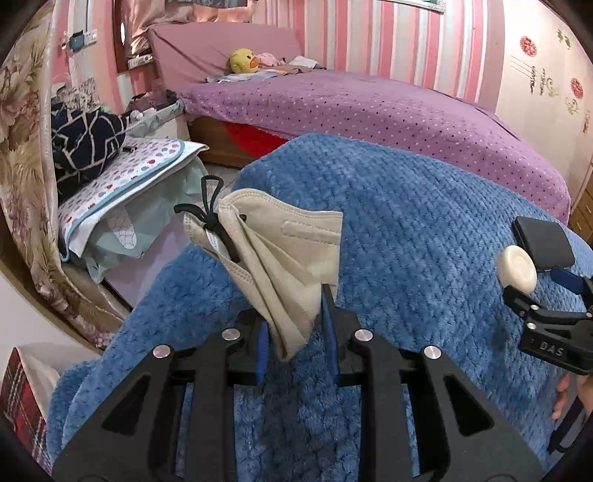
The distance from the camera to the point at (413, 213) comes out to 21.4 cm.
The z-distance from the camera to the point at (143, 73) is 88.3 cm.
The camera sees the point at (156, 169) at a depth of 39.8 cm.
The distance from the camera to the point at (141, 219) is 41.8 cm.
